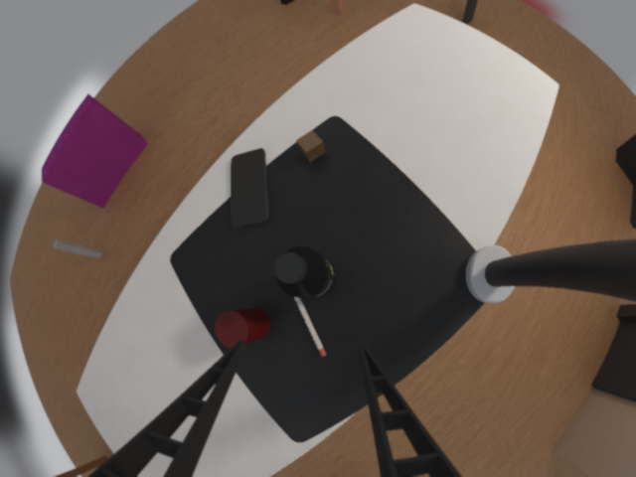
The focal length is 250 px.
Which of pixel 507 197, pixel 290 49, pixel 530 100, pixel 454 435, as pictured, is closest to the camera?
pixel 507 197

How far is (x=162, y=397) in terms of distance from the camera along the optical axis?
1.250ft

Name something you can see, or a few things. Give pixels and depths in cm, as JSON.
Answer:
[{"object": "phone", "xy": [248, 189], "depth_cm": 42.9}, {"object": "block", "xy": [311, 145], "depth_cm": 39.8}, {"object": "cylinder", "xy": [241, 326], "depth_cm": 30.3}, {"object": "pencil", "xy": [310, 327], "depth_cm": 36.2}]

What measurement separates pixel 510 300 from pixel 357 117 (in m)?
1.245

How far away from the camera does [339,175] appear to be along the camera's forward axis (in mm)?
414

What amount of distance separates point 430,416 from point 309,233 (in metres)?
1.243

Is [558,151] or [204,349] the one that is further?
[558,151]

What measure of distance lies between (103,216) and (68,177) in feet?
1.707

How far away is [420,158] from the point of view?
396 millimetres

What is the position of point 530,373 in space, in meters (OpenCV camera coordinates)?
(1.186, 0.753, 0.910)

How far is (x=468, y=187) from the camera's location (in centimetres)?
37.1

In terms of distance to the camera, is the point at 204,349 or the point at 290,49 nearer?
the point at 204,349

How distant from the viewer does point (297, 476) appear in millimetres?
1000

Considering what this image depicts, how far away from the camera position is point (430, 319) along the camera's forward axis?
341 millimetres

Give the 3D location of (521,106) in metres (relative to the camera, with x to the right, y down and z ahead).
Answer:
(0.458, -0.296, 0.382)

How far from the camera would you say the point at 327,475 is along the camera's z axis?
3.213 ft

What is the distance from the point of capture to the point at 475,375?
987mm

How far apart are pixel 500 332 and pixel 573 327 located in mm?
619
